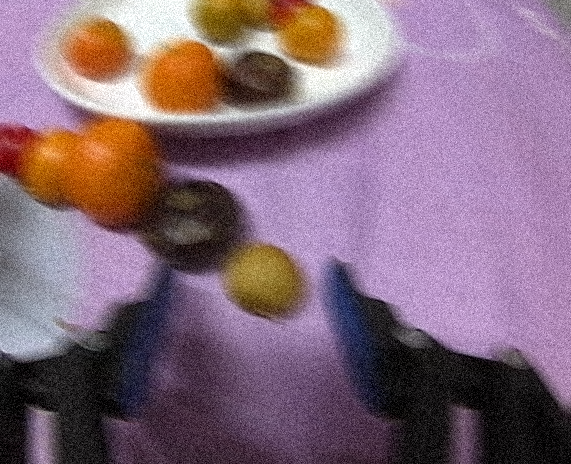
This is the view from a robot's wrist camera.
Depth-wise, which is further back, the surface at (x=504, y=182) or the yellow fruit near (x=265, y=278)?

the surface at (x=504, y=182)

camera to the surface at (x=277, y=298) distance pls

126 mm

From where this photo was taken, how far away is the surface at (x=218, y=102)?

190 mm

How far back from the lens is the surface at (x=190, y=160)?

176 mm

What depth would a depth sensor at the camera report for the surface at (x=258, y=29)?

241 mm

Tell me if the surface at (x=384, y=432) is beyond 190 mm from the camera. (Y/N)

N

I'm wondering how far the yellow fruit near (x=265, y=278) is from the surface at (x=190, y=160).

85 mm

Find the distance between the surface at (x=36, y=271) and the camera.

137 mm

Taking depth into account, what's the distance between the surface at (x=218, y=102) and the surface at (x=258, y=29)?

97 mm

